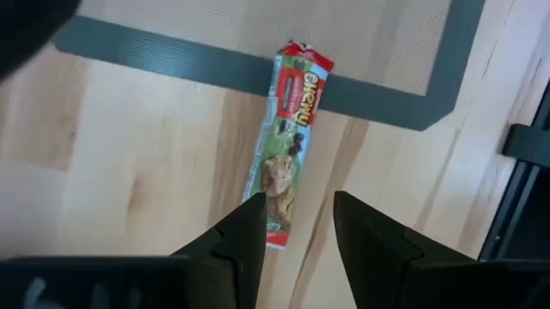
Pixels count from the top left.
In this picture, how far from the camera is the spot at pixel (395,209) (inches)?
Approx. 9.4 inches.
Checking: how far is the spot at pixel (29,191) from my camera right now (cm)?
Approx. 20.6 centimeters.
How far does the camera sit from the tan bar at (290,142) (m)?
Approx. 0.192 meters.
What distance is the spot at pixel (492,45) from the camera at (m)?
Approx. 0.217 meters.
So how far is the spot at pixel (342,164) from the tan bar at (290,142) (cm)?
Approx. 5.7 centimeters.
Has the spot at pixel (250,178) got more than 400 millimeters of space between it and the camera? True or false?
False.
